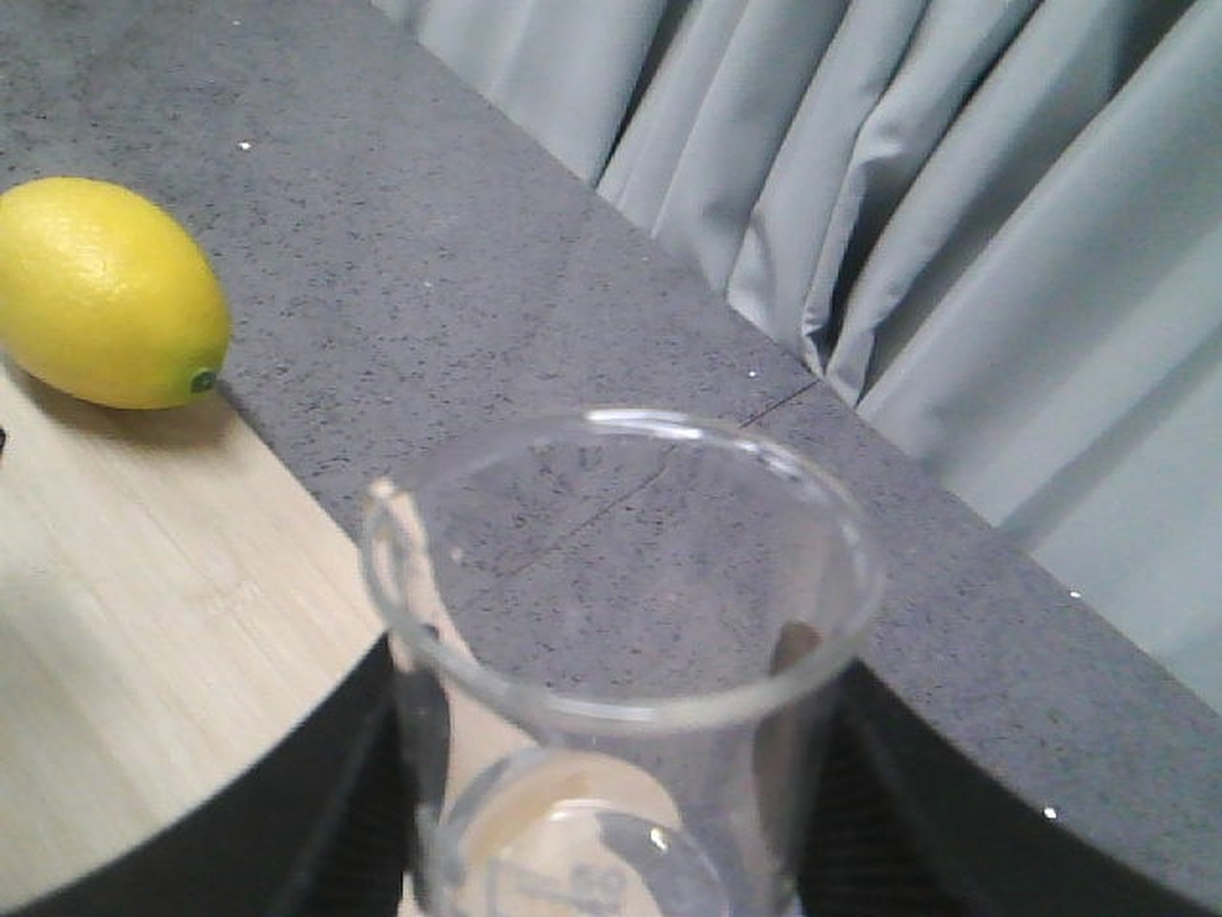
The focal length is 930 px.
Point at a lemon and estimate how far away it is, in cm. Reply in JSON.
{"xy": [111, 297], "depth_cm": 27.6}
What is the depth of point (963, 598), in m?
0.479
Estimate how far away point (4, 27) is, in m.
0.477
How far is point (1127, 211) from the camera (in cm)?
46.1
